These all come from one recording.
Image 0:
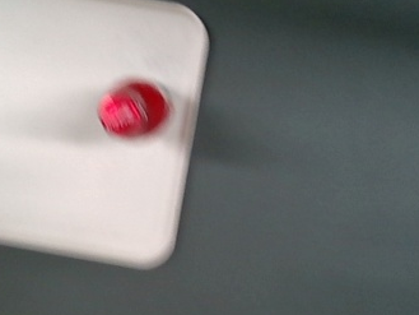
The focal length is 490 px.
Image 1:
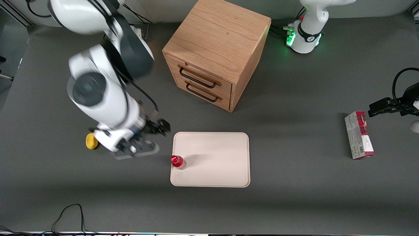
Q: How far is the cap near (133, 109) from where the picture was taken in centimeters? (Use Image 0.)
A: 36.3 cm
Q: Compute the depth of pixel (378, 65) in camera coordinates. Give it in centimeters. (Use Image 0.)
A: 51.1 cm
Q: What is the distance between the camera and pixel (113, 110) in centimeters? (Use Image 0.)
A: 36.0 cm
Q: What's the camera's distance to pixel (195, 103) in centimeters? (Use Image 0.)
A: 50.6 cm
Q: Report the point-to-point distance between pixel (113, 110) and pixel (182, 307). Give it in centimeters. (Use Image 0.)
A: 26.9 cm
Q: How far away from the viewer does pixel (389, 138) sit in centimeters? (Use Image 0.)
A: 52.1 cm
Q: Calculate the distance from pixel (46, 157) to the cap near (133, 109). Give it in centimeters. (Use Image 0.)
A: 18.6 cm
